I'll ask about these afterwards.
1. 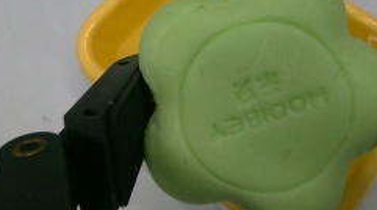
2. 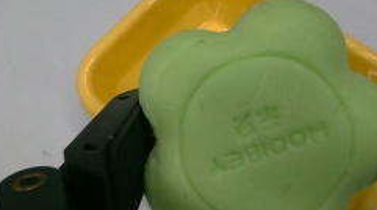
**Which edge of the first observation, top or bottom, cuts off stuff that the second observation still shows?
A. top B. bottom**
A

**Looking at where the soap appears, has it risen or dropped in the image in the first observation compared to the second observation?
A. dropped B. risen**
B

